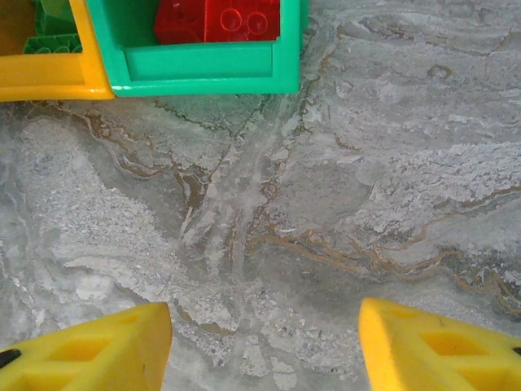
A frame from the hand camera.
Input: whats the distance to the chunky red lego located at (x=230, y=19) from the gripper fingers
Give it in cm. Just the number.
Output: 17.7
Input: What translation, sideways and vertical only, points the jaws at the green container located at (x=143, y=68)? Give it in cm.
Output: left: 7.3, then up: 6.0
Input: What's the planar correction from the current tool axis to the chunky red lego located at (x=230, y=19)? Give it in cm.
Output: left: 1.9, then up: 8.7
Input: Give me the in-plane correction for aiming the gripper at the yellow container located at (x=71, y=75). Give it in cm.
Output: left: 12.4, then up: 5.6
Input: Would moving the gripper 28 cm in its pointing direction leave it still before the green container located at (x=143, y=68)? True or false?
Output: false
